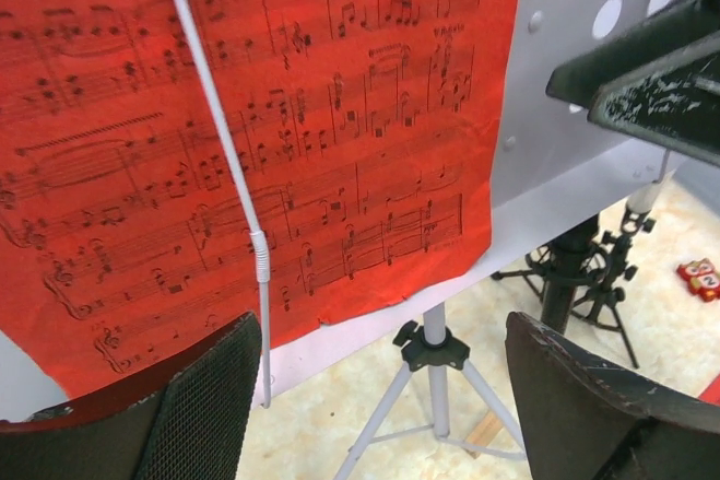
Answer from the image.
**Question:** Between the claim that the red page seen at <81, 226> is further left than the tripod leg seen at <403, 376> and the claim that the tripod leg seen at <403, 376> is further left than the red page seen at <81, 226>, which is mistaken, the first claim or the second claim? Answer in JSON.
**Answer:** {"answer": "the second claim"}

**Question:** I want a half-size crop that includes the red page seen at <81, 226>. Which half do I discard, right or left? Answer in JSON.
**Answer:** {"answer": "right"}

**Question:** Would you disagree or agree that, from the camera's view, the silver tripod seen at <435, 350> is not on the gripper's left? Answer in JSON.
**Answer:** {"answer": "agree"}

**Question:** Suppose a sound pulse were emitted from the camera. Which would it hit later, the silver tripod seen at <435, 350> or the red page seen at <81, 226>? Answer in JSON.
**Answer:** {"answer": "the silver tripod"}

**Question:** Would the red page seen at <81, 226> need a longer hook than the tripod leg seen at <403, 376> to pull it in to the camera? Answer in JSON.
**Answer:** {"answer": "no"}

